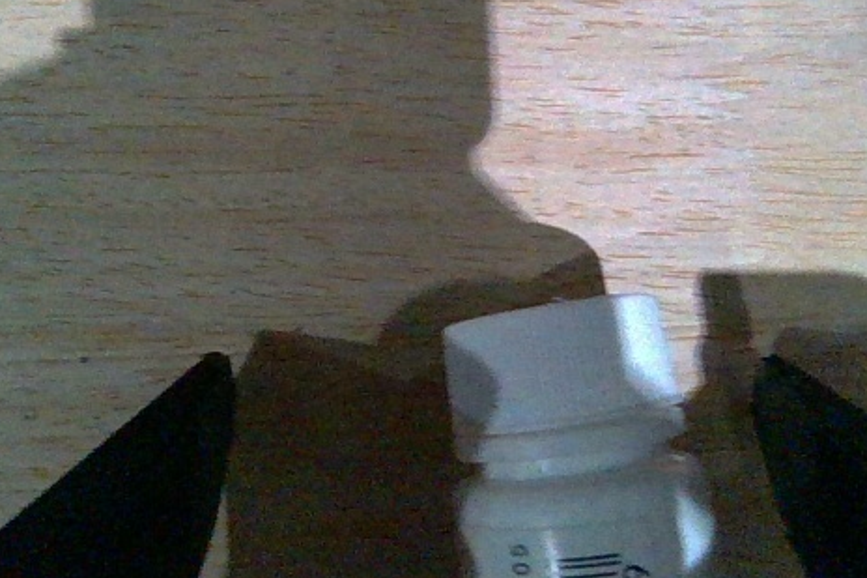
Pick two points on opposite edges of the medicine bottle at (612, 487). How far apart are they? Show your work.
Physical size ≈ 2.9 cm
Edges: (460, 508), (703, 476)
Apparent size = sqrt((703 - 460)^2 + (508 - 476)^2) = 245 px
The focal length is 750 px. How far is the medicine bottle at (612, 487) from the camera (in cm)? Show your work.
Depth = focal length * physical size / apparent size = 750 * 2.9 / 245 = 8.9 cm
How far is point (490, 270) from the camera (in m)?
0.110
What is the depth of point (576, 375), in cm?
8.5
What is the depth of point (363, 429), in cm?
10.6
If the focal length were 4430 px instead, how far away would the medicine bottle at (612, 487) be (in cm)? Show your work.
Depth = focal length * physical size / apparent size = 4430 * 2.9 / 245 = 52.4 cm
